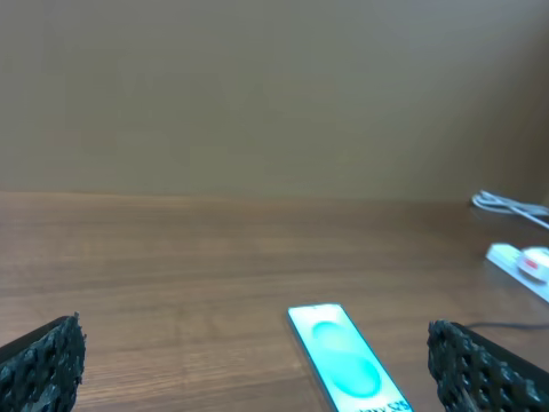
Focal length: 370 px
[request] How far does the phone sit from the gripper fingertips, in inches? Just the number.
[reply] 11.5
